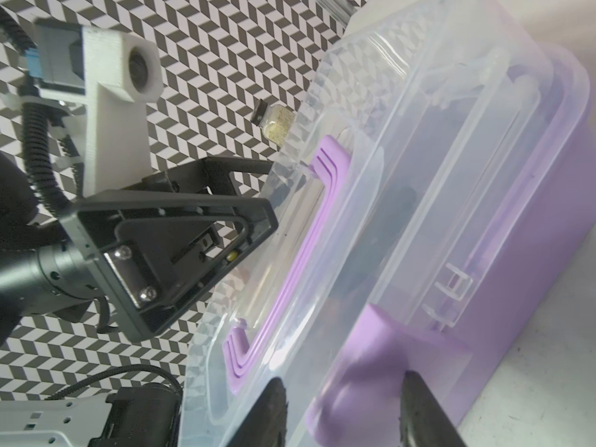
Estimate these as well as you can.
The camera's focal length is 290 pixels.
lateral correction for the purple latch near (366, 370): right
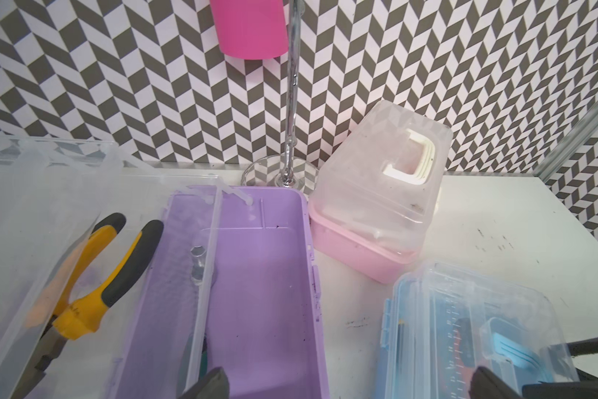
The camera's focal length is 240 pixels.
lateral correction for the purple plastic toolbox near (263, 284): left
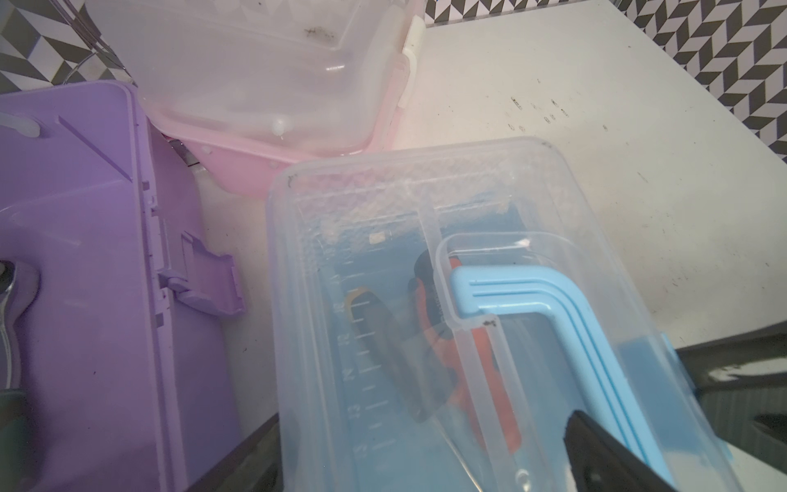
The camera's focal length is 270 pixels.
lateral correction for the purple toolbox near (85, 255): left
